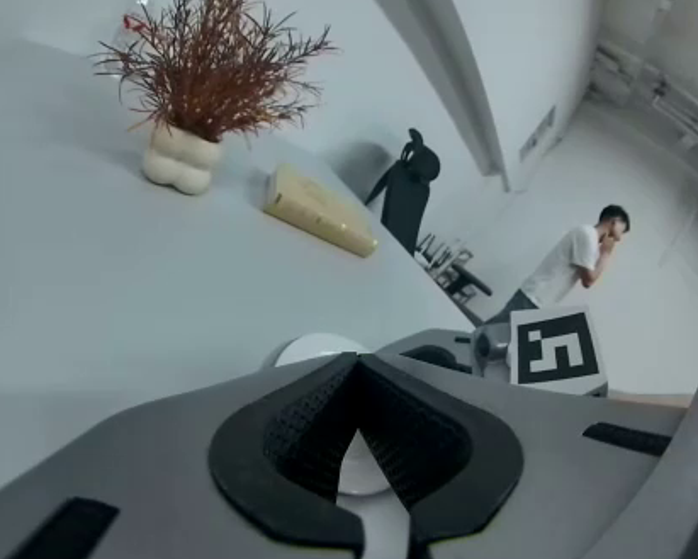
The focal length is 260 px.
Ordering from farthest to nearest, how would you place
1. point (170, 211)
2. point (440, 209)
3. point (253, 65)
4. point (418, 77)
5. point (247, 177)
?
point (440, 209) → point (418, 77) → point (247, 177) → point (170, 211) → point (253, 65)

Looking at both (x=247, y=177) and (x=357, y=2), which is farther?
(x=357, y=2)

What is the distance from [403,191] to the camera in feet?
3.16

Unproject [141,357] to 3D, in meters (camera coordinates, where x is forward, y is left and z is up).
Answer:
(0.155, 0.145, -0.061)

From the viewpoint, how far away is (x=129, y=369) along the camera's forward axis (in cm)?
14.4

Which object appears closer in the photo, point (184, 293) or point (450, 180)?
point (184, 293)

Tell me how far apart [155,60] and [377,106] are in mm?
934

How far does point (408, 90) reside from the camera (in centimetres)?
90.5

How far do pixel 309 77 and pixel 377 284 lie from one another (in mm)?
702

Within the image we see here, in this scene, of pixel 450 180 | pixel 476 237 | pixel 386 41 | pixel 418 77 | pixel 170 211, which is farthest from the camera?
pixel 476 237

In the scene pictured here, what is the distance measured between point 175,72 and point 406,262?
0.61 metres

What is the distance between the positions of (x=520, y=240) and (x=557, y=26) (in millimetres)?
2090

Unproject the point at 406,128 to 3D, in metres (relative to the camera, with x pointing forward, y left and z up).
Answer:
(1.093, -0.286, 0.731)

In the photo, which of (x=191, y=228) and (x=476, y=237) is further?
(x=476, y=237)

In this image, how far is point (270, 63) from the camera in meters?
0.21

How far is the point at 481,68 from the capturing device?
0.80 meters

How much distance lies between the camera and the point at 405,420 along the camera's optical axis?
0.08m

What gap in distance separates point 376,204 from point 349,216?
22.82 inches

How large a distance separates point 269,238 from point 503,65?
4.470ft

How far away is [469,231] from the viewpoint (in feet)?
9.00

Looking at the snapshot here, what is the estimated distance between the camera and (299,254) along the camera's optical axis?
37.5 centimetres

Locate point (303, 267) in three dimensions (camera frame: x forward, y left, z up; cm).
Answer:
(35.8, 6.4, 1.6)

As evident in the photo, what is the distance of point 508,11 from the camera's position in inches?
23.19
